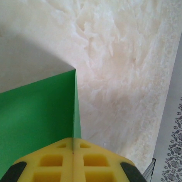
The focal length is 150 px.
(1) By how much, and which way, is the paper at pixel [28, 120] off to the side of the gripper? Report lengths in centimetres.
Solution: left: 3.8cm
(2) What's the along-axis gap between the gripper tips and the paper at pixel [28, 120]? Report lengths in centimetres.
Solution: approximately 3.4cm
